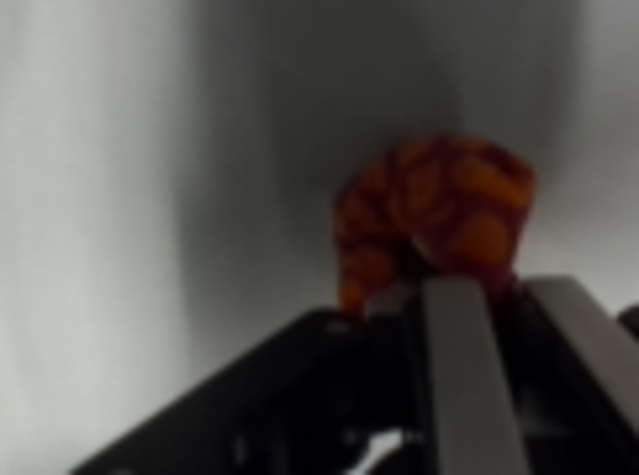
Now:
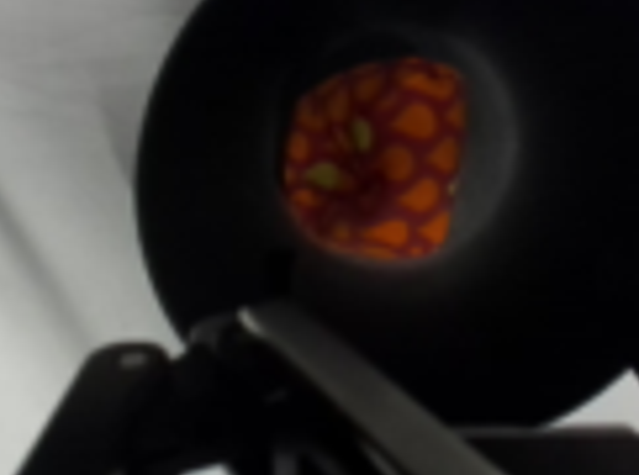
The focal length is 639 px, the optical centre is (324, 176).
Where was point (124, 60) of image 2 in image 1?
out of view
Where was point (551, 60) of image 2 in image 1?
out of view
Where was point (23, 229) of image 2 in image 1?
out of view
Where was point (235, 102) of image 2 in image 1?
out of view
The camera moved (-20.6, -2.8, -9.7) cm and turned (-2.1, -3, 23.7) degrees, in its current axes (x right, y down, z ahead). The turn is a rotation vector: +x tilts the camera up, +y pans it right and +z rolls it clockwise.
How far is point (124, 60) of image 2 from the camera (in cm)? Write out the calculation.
Same point in image 1: out of view, so can't triangulate
Depth ≈ 22.9 cm
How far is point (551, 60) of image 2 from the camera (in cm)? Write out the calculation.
Same point in image 1: out of view, so can't triangulate
Depth ≈ 22.5 cm
